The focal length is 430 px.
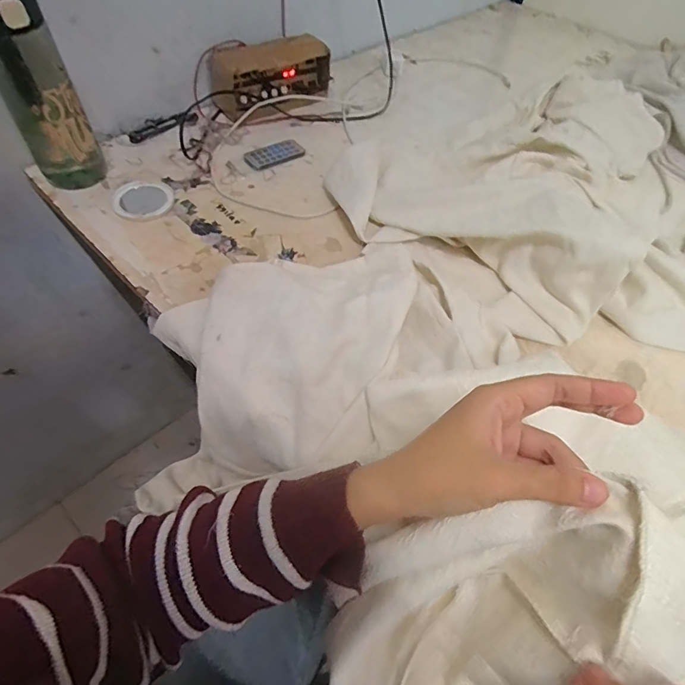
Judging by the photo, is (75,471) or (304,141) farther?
(75,471)

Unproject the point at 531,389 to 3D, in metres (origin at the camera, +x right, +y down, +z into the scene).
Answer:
(0.105, 0.026, 0.235)

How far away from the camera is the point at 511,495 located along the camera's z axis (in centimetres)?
20.9

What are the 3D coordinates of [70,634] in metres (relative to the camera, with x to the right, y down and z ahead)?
(-0.158, 0.169, 0.247)

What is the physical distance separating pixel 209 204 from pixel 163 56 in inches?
10.25

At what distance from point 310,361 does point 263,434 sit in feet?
0.244

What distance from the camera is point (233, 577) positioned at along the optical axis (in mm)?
262

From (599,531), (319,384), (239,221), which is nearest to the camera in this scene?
(599,531)

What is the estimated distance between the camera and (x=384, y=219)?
0.526 metres

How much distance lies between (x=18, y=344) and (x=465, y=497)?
795mm

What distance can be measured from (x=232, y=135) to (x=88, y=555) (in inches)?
22.83

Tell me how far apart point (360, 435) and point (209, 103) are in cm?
59.9

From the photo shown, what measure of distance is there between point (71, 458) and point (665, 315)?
3.706ft

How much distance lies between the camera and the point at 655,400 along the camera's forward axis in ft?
1.408

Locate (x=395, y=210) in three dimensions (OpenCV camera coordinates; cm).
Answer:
(6.6, -16.4, 52.9)

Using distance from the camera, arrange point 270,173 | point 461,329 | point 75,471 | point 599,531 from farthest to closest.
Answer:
point 75,471 → point 270,173 → point 461,329 → point 599,531

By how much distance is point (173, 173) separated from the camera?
1.901 feet

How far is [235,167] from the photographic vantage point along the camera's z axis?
0.599 meters

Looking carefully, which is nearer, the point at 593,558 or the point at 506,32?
the point at 593,558

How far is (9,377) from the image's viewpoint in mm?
731

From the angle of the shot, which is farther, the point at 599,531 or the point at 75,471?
the point at 75,471

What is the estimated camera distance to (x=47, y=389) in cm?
81.2

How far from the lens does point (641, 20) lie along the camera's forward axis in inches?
41.20
